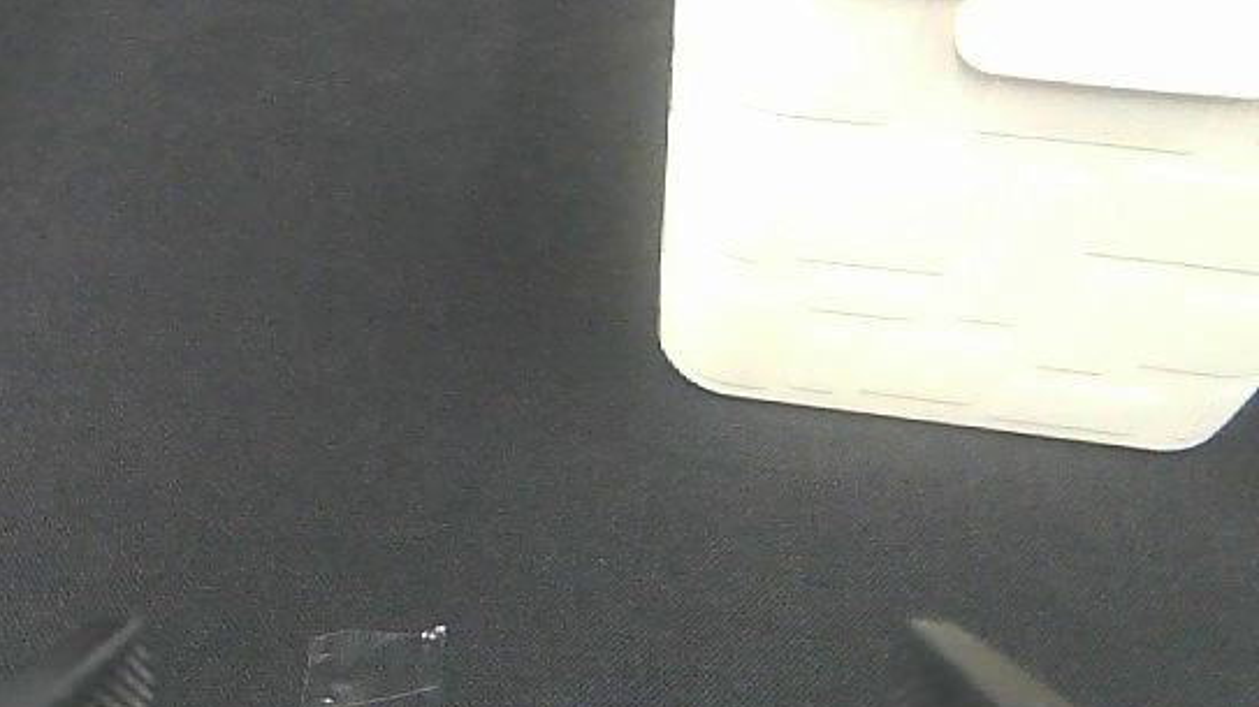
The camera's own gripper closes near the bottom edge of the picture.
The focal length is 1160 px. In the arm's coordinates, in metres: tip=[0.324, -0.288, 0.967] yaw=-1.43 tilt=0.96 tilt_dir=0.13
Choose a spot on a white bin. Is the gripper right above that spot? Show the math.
White bin: at (935, 188)
Where the gripper would land: below the image
Offset right in the image ≈ 0.129 m
Offset up in the image ≈ 0.201 m
Image right, in the arm's axes = (cos(yaw), sin(yaw)) = (cos(-1.43), sin(-1.43)) = (0.140, -0.990)
Image up, in the arm's axes = (-sin(yaw), cos(yaw)) = (0.990, 0.140)
Move = offset right × image right + offset up × image up = 0.129 × (0.140, -0.990) + 0.201 × (0.990, 0.140) = (0.217, -0.100) m
New position = tip + move = (0.324, -0.288) + (0.217, -0.100) = (0.541, -0.388) m
Length of the move = √(0.217² + (-0.100)²) = 0.239 m
Lined up (within 0.02 m)? 0.239 ≥ 0.02, so no
